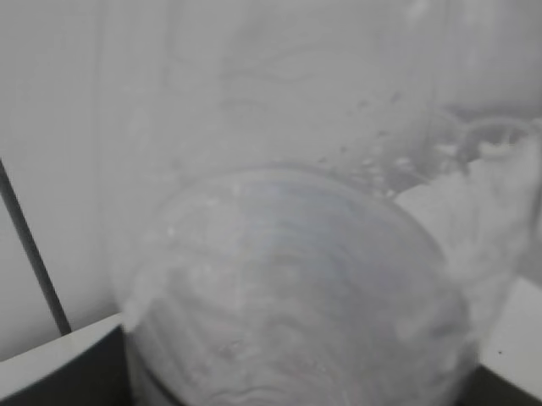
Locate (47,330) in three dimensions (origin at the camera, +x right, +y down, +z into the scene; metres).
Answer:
(-0.160, 0.098, 0.297)

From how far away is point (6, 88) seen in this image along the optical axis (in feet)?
0.829

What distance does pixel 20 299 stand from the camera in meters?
0.284

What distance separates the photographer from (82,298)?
0.316m

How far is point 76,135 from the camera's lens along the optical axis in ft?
0.914

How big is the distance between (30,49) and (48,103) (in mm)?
33

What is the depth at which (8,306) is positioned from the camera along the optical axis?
281mm

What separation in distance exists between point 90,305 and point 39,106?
15.2cm

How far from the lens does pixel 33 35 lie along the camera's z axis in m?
0.248

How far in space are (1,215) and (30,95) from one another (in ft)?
0.264

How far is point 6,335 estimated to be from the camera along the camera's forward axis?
285mm

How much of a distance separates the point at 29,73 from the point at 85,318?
0.182 m

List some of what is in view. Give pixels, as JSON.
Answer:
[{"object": "bottle", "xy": [296, 280]}]

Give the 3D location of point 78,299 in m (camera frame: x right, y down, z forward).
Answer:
(-0.146, 0.081, 0.314)

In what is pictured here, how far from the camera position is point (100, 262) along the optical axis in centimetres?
31.8
